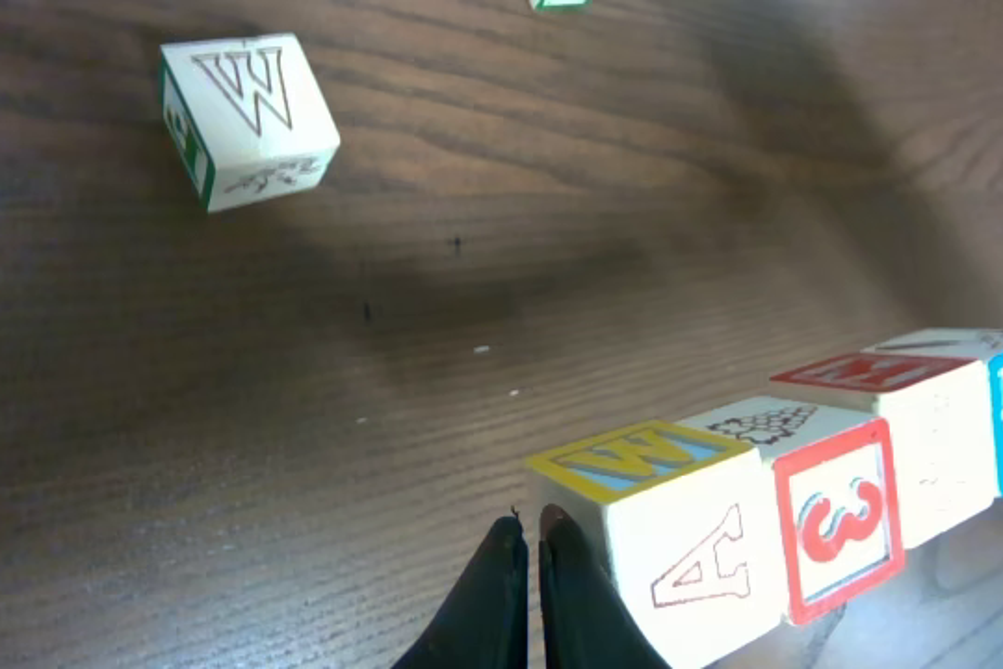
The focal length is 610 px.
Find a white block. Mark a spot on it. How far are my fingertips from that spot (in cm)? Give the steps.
Where the fingertips would meet: pixel (531, 550), depth ≈ 9.5 cm
White block: pixel (246, 114), depth ≈ 13.7 cm
Ahead = object depth − fingertip depth = 13.7 − 9.5 = 4.2 cm
Right of the fingertips ≈ -6.5 cm
Down from the fingertips ≈ -8.4 cm
Distance = √(ahead² + right² + down²) = √(4.2² + (-6.5)² + (-8.4)²) = 11.4 cm
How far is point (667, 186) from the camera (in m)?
0.254
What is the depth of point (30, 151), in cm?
13.8
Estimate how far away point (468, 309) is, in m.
0.193
